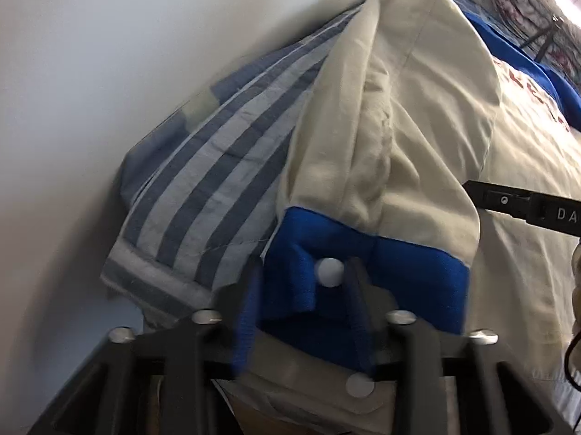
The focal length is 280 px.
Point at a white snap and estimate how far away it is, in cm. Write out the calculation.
Pixel: (328, 270)
Edge pixels: (329, 257), (329, 287)
Span in the image = 287 - 257 = 30 px
Physical span ≈ 1.2 cm
Depth = focal length × physical span / span in the image = 280 × 1.2 / 30 = 11.2 cm
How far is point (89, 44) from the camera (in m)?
0.097
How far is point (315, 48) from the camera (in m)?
0.201
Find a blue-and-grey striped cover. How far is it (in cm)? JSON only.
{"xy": [201, 181], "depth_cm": 12.2}
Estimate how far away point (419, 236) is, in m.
0.121
